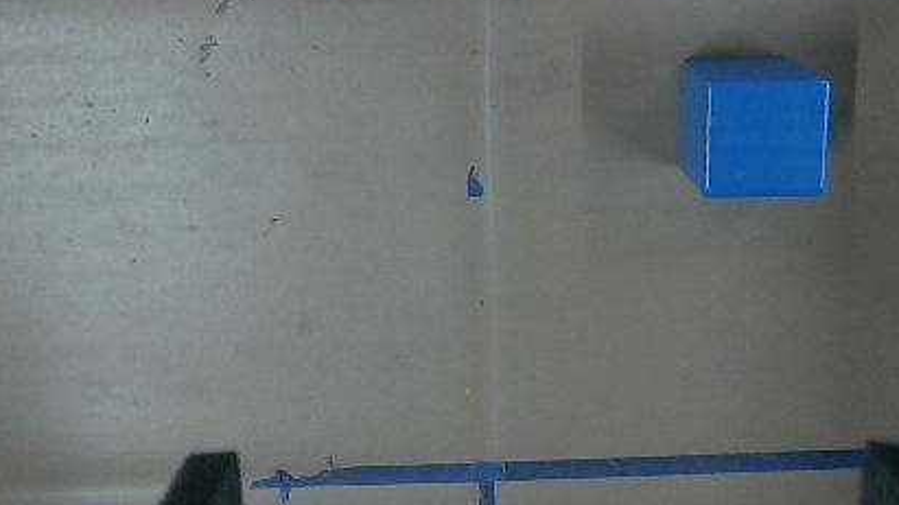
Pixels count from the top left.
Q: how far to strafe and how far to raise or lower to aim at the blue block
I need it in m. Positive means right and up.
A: 0.100, 0.027
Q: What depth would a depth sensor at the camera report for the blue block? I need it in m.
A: 0.401
